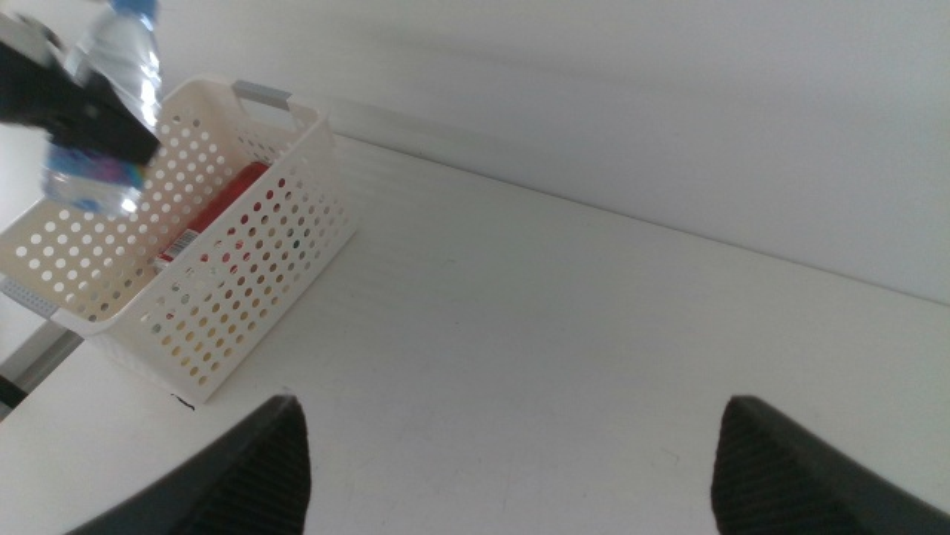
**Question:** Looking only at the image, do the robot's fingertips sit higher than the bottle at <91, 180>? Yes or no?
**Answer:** No

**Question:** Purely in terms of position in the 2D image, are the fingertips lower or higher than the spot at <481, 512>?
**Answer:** Higher

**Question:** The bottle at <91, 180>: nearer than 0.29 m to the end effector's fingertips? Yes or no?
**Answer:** No

